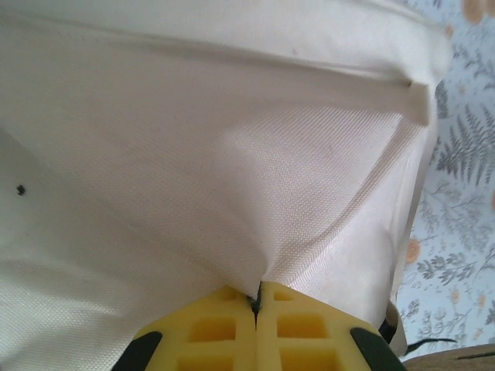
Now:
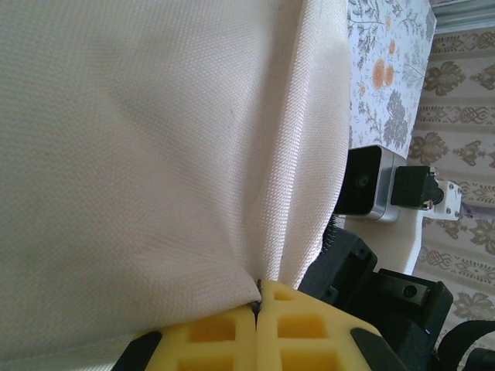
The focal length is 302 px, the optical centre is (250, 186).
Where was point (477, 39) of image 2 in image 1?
out of view
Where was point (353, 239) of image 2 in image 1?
moved
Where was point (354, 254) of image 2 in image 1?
moved
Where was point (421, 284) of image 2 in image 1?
moved
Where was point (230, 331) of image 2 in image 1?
on the gripper
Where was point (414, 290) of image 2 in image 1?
moved
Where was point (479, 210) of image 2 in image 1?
out of view
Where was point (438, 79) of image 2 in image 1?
out of view
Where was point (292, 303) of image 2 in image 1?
on the gripper
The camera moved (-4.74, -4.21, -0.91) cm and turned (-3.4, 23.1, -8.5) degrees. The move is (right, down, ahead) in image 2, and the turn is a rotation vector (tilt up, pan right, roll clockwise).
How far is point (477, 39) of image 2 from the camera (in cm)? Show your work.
Same point in image 1: out of view, so can't triangulate
Depth by eye ≈ 55.9 cm
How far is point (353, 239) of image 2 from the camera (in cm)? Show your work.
Same point in image 1: it moved, so can't triangulate
Depth by eye ≈ 12.7 cm
